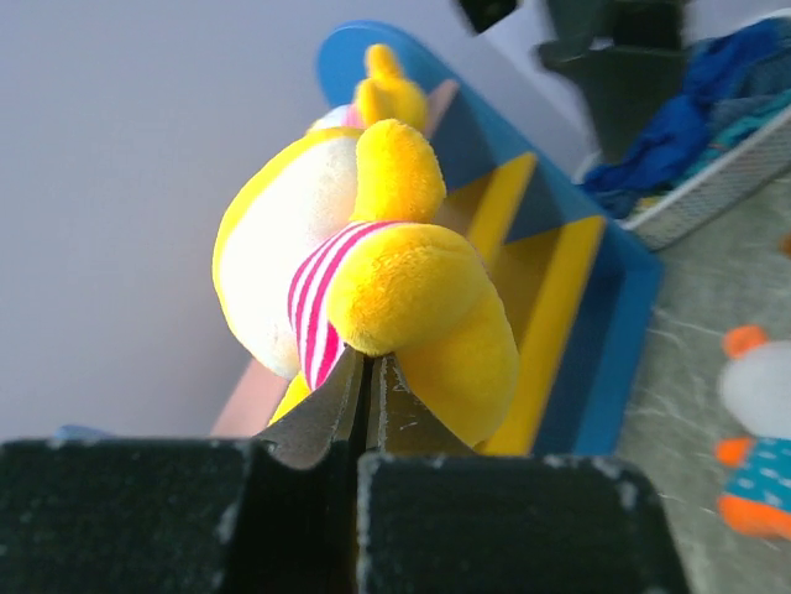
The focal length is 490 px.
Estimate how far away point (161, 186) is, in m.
0.64
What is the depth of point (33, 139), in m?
0.57
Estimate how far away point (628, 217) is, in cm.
67.8
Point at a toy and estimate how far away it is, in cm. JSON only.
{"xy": [754, 383], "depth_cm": 42.2}
